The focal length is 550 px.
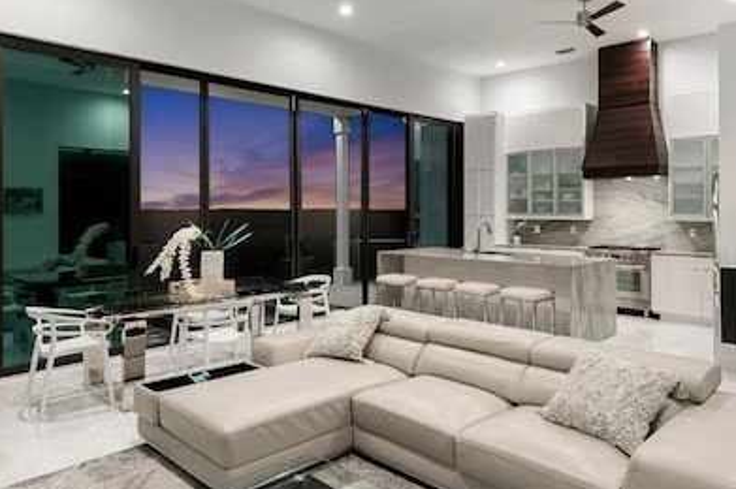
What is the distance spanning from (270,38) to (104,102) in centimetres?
196

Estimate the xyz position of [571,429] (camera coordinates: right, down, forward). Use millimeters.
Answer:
(926, 834, 2498)

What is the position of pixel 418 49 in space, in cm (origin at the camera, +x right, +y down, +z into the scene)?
(73, -277, 762)

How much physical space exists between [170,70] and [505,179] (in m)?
5.12

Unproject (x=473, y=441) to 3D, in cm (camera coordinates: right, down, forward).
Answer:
(48, 87, 249)

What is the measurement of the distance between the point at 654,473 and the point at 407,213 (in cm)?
644

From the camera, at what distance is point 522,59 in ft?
26.2

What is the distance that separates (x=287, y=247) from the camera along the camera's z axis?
21.9 feet

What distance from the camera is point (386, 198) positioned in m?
8.01

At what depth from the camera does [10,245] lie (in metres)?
4.76

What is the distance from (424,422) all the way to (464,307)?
341 centimetres

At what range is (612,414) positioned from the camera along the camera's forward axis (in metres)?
2.39

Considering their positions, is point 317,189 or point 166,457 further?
point 317,189

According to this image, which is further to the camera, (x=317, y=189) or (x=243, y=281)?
(x=317, y=189)

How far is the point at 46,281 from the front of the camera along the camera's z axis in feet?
16.4

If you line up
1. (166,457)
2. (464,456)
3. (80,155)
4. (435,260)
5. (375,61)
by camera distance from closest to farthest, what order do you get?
(464,456) → (166,457) → (80,155) → (435,260) → (375,61)

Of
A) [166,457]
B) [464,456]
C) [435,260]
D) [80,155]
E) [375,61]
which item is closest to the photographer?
[464,456]

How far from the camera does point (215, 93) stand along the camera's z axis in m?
6.05

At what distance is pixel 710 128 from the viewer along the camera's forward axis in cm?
643

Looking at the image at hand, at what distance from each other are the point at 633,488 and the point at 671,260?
5.35 m

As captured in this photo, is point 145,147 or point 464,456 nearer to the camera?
point 464,456

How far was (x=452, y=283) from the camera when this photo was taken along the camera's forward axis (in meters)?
5.82

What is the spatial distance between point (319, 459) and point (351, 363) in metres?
1.15
